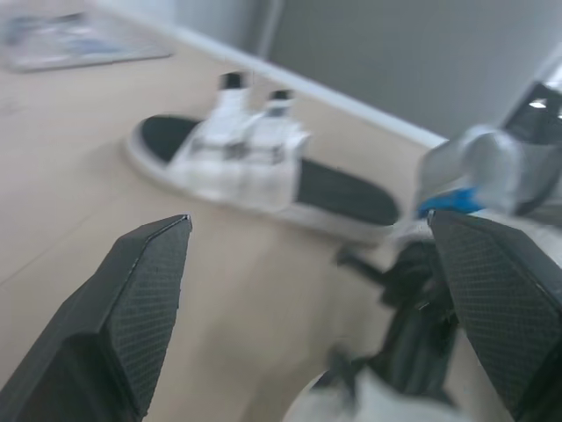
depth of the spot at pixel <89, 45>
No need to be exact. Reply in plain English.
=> Maybe 46 cm.
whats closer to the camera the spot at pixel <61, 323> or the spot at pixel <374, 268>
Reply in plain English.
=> It looks like the spot at pixel <61, 323> is nearer.
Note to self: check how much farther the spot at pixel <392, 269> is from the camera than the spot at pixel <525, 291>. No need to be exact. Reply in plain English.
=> Around 16 cm deeper.
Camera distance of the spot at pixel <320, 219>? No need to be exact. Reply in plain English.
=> The camera is 31 cm from the spot at pixel <320, 219>.
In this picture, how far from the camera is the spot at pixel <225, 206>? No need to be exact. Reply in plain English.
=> About 31 cm from the camera.
